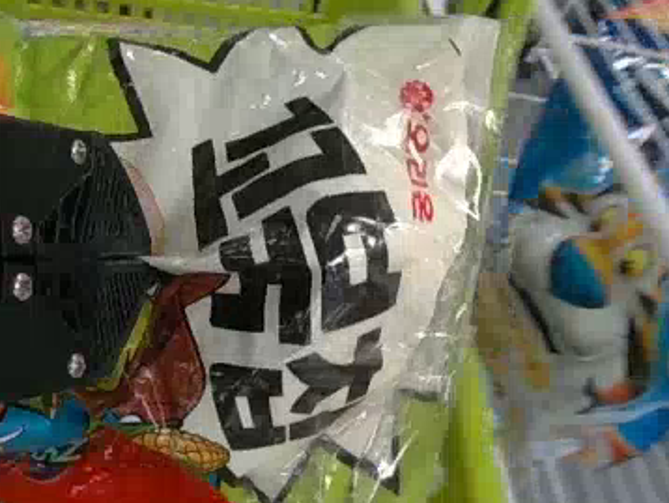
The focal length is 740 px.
Prompt: I'd like to know which is nearer the camera: the point at column 400, row 131 or the point at column 570, row 118. Tell me briefly.
Response: Should be the point at column 400, row 131.

Prompt: How far into the scene is the point at column 219, row 225, counting from the camera (inches)? Tell me briefly.
Response: 7.9 inches.

Prompt: what is distance of the point at column 361, row 139 to the camera
(Unit: inches) Tell me briefly.
Response: It's about 7.9 inches away.

Prompt: Q: distance between the point at column 156, row 199 and the point at column 71, row 249 (inches)? Tell me briefly.
Response: I'd say 1.9 inches.

Prompt: I need the actual distance from the point at column 400, row 131 to the point at column 219, row 225, not the on-screen one. (Unit: inches) Tell me briefly.
Response: approx 2.2 inches

Prompt: Is the point at column 156, row 199 nearer to the camera than the point at column 71, row 249, or the other way round? Tell me briefly.
Response: The point at column 71, row 249 is the nearer one.

Prompt: Measure the point at column 380, row 0 to the point at column 570, row 118, straight line. (Unit: inches) Tell me briefly.
Response: roughly 6.0 inches

